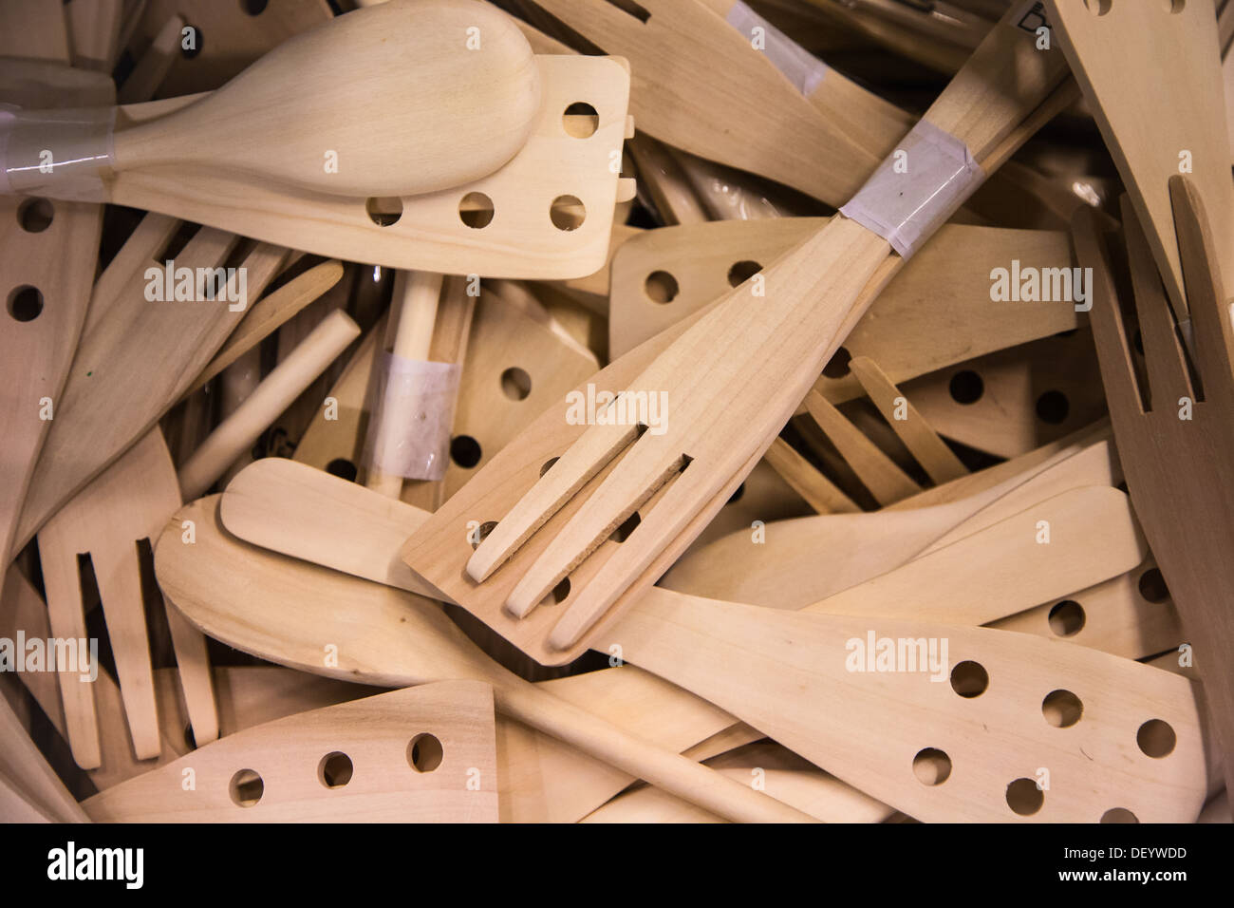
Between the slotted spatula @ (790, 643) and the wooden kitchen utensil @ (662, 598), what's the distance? 0.040 meters
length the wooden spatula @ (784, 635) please 0.294 meters
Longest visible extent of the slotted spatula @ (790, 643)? 0.293 meters
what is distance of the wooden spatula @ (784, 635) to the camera 0.470 meters
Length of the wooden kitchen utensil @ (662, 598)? 0.293 meters
